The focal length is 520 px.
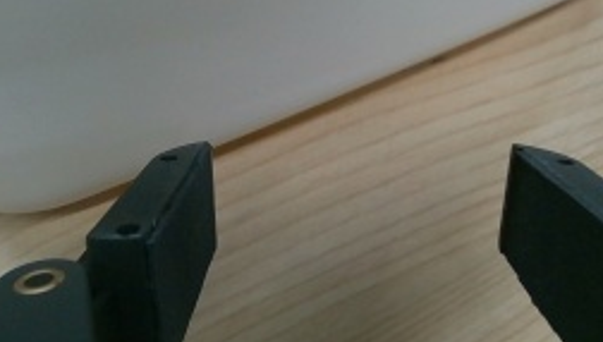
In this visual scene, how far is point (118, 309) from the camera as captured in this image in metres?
0.071

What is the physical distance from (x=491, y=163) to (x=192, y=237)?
0.329ft

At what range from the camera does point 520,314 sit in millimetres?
129

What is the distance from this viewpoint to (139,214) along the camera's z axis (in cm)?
7.5

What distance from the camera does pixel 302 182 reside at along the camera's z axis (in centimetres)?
14.8

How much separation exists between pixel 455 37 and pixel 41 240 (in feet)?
0.429

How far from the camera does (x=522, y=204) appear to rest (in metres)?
0.094

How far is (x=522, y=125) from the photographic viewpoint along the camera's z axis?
0.526 ft

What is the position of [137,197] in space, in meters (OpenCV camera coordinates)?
(-0.025, 0.004, 0.080)

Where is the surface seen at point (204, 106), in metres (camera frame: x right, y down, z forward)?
(-0.023, -0.016, 0.125)

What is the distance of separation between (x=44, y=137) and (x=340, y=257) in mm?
76

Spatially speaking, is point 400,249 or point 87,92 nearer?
point 87,92

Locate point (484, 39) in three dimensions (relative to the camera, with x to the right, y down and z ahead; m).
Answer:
(0.064, -0.046, 0.179)

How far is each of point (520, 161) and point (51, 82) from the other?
8.9 cm

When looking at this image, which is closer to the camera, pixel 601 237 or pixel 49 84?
pixel 601 237

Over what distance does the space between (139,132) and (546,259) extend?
9.0 centimetres

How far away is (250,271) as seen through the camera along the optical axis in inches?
5.26

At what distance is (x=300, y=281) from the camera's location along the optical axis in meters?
0.133

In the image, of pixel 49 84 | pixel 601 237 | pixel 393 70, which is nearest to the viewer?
pixel 601 237

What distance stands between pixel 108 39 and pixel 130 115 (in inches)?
0.97

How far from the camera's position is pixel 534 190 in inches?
3.51

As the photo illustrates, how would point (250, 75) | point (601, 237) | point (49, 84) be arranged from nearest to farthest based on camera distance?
1. point (601, 237)
2. point (49, 84)
3. point (250, 75)
